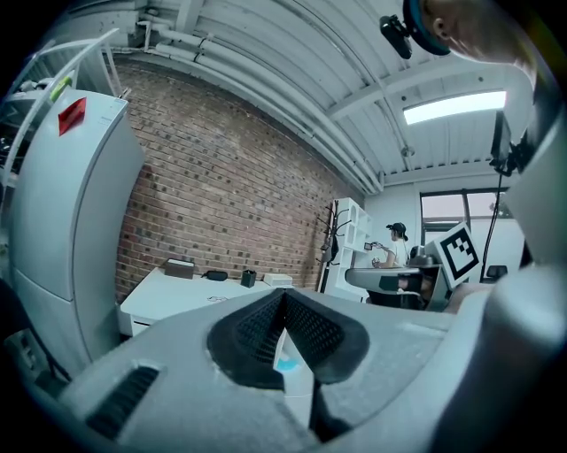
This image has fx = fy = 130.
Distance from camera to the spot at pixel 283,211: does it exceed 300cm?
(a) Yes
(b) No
(b) No
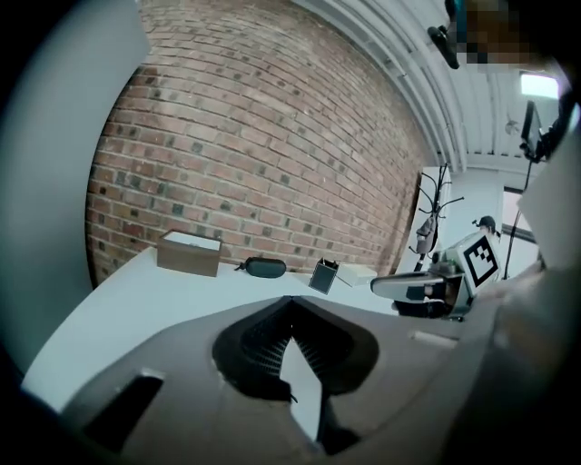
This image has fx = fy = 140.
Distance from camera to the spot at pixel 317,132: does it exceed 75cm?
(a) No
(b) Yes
(a) No
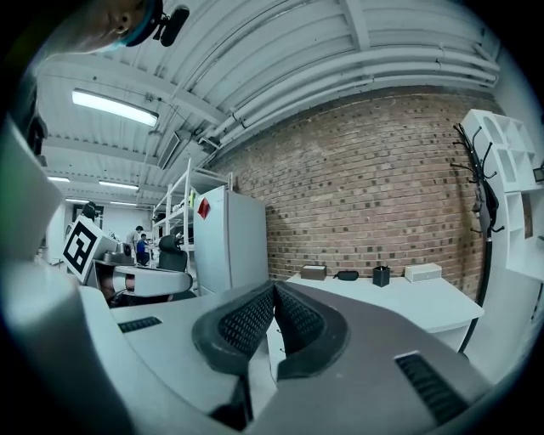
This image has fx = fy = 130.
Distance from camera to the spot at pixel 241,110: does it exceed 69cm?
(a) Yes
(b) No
(a) Yes
